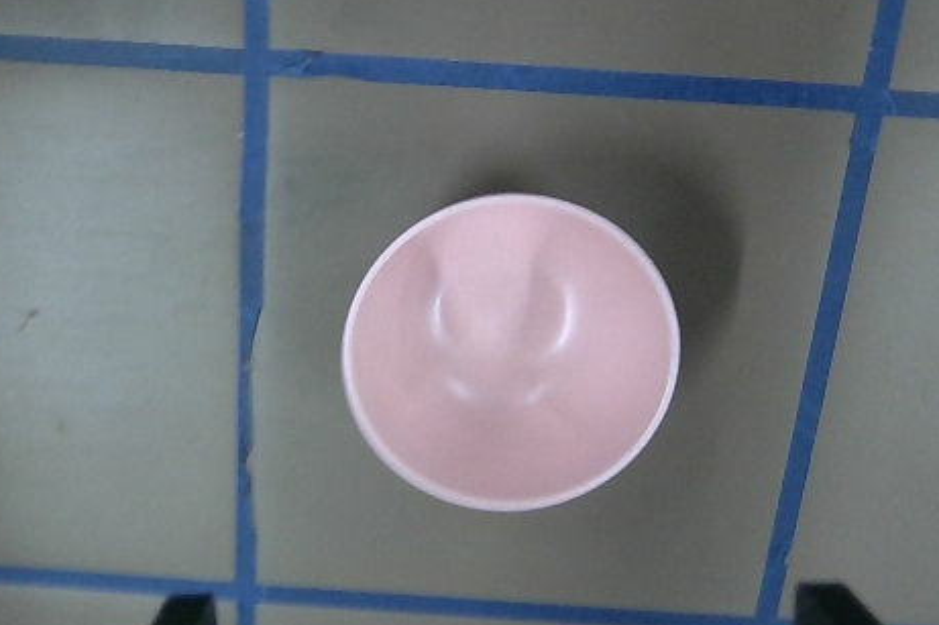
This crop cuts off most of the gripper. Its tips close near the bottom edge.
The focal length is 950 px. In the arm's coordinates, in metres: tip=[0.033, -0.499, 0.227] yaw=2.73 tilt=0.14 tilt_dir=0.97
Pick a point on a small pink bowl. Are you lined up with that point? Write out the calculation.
Small pink bowl: pixel (514, 326)
Going straight down, the gripper lands at: (477, 276)
Offset right in the picture ≈ 0.015 m
Offset up in the picture ≈ -0.023 m
Picture right, in the arm's axes = (cos(yaw), sin(yaw)) = (cos(2.73), sin(2.73)) = (-0.916, 0.400)
Picture up, in the arm's axes = (-sin(yaw), cos(yaw)) = (-0.400, -0.916)
Move = offset right · picture right + offset up · picture up = 0.015 · (-0.916, 0.400) + (-0.023) · (-0.400, -0.916) = (-0.005, 0.027) m
Target = tip + move = (0.033, -0.499) + (-0.005, 0.027) = (0.028, -0.472) m
Length of the move = √((-0.005)² + 0.027²) = 0.027 m
Lined up (within 0.02 m)? 0.027 ≥ 0.02, so no
